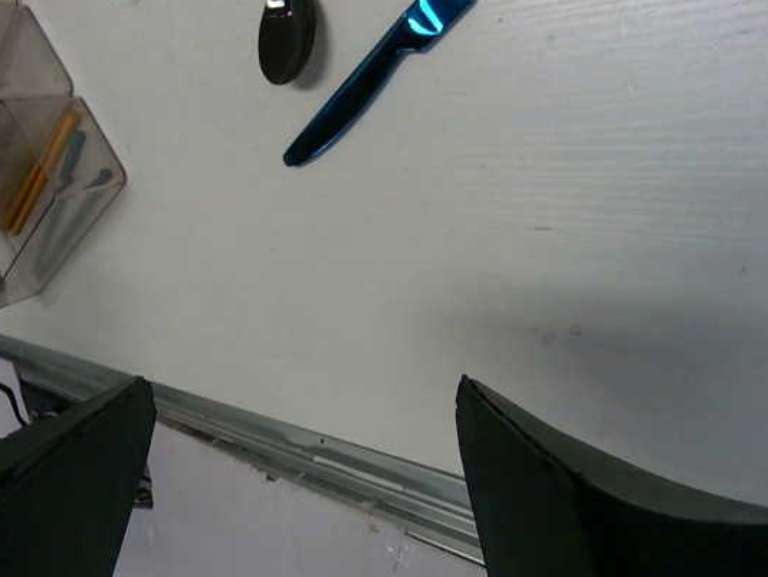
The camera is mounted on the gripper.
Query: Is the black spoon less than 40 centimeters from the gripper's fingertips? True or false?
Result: True
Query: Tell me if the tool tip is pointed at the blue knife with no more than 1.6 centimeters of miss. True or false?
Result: False
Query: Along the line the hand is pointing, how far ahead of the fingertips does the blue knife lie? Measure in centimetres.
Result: Around 19.3 centimeters to go.
